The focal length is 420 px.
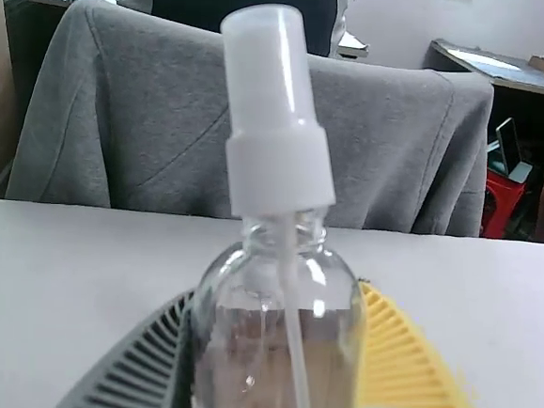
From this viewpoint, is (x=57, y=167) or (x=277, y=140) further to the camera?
(x=57, y=167)

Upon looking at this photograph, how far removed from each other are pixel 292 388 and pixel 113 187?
398 millimetres

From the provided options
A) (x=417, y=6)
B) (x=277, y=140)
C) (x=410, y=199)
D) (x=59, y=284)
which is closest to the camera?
(x=277, y=140)

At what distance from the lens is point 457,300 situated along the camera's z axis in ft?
1.345

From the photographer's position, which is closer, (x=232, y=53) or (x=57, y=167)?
(x=232, y=53)

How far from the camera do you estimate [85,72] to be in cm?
37.6

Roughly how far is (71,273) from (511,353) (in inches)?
15.16

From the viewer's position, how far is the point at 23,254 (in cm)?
38.0

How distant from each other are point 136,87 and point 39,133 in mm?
114

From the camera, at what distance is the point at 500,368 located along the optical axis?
0.350 m

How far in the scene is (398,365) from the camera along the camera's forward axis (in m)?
0.090

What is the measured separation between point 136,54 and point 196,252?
18.9 cm

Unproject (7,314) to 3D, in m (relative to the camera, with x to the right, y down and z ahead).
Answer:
(-0.204, 0.085, 0.325)

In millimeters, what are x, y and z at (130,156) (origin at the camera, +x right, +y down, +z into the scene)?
(-143, -48, 424)

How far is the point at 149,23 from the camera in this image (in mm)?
361

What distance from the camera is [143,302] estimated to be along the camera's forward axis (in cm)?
35.3

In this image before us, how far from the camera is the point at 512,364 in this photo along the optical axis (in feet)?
1.167

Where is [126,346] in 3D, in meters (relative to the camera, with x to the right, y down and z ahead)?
(-0.032, 0.031, 0.092)

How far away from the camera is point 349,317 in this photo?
0.095m

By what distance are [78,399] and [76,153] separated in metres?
0.374

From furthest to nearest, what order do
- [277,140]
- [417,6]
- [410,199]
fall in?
1. [417,6]
2. [410,199]
3. [277,140]

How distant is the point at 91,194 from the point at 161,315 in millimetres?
373

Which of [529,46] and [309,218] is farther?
[529,46]
